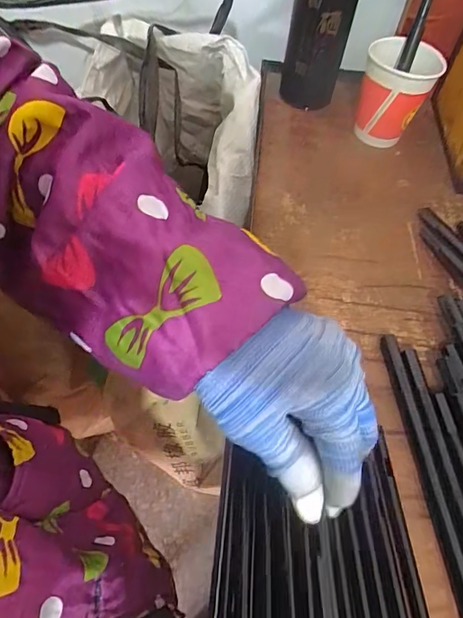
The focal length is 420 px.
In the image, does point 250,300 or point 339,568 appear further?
point 339,568

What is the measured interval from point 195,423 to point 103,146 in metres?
0.482

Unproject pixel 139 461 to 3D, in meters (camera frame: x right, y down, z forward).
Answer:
(-0.192, 0.318, 0.870)

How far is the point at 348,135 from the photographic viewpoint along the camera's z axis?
483 millimetres

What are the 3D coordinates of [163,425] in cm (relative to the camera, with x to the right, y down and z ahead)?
(-10.1, 17.3, 62.1)

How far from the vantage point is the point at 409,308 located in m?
0.354

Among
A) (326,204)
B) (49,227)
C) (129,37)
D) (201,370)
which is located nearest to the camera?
(201,370)

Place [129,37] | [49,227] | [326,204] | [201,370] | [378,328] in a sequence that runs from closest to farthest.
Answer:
1. [201,370]
2. [49,227]
3. [378,328]
4. [326,204]
5. [129,37]

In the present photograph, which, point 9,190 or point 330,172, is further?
point 330,172

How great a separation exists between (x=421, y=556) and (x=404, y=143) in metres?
0.416

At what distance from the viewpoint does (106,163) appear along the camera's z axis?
0.219 metres

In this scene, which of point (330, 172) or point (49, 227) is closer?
point (49, 227)

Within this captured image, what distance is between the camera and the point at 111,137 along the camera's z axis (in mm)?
226

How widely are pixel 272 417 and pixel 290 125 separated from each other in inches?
15.69

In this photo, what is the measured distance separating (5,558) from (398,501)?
245mm

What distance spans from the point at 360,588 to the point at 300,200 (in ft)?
1.030

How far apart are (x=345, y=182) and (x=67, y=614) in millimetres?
428

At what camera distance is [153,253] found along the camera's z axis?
7.45 inches

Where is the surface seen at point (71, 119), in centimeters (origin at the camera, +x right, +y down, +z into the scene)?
(-8.2, -9.7, 21.4)

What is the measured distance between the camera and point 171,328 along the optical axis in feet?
0.611

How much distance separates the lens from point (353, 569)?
240 millimetres

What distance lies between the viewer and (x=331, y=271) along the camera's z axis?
36.4cm

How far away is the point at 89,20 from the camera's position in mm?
518
